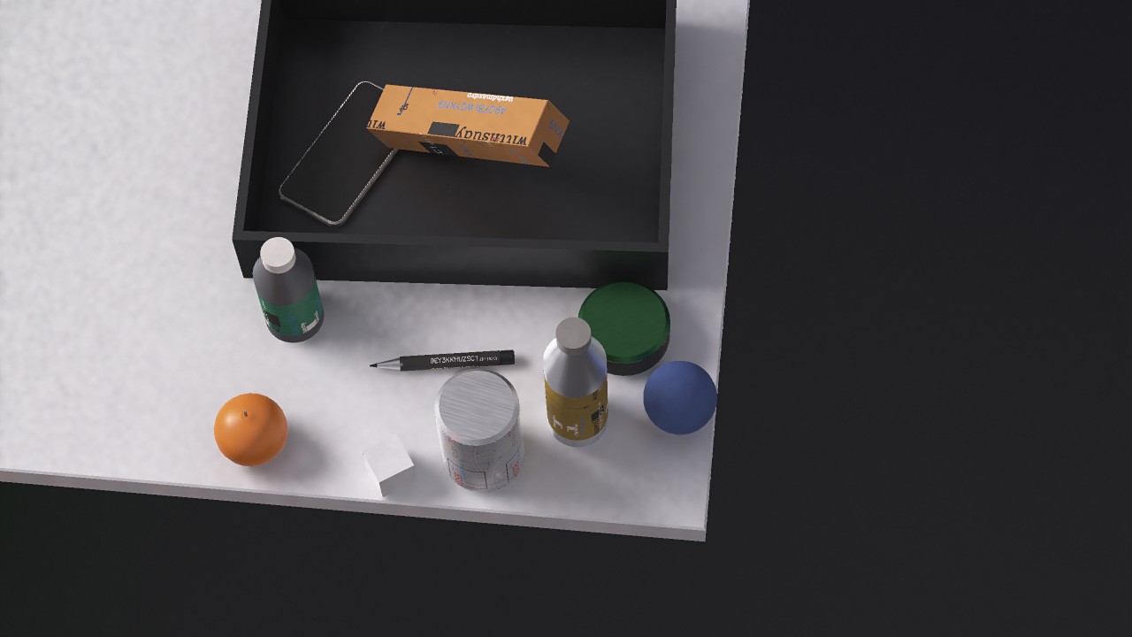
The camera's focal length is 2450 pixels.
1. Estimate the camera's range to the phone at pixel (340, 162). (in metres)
2.36
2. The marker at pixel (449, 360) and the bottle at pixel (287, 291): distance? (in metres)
0.17
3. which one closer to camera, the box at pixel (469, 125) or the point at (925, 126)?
box at pixel (469, 125)
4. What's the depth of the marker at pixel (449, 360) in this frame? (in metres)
2.26
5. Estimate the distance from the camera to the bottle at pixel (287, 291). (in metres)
2.20
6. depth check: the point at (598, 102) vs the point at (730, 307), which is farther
point at (730, 307)
